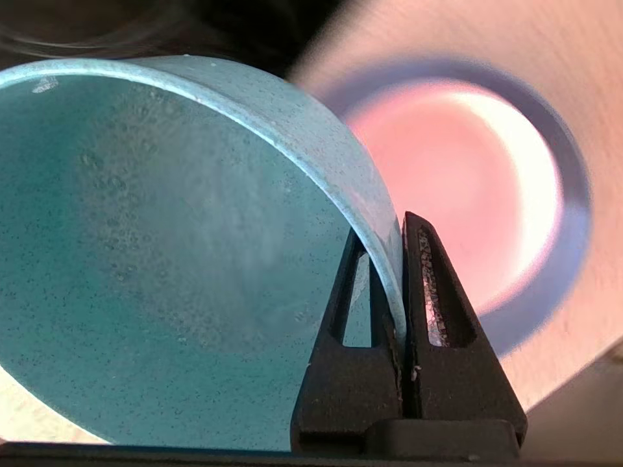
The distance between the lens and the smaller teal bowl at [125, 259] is 19.9 centimeters.
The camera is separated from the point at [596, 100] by 23.6 centimeters.
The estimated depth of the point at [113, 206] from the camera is 19.0 centimeters.
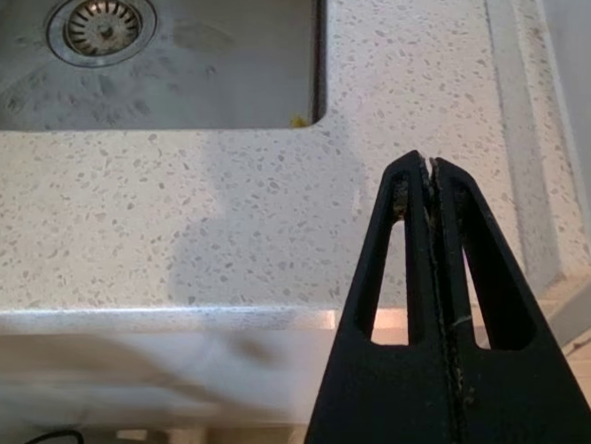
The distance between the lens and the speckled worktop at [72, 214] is 31.8 centimeters.
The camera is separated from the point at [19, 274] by 30.8 centimeters.
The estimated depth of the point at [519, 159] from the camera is 26.0 centimeters.
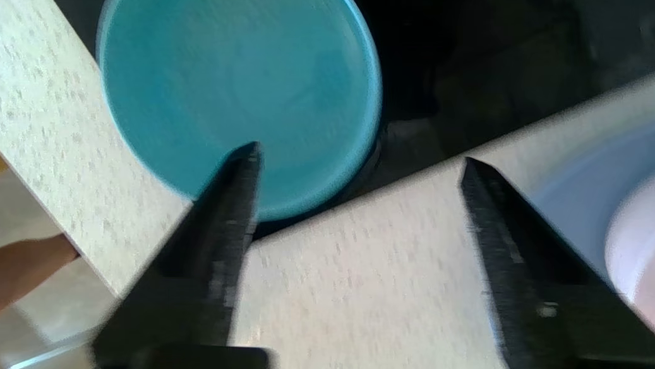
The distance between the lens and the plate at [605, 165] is 21.3 centimeters.
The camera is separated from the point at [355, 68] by 20.1 centimeters.
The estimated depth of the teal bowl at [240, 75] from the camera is 20.8 centimeters.
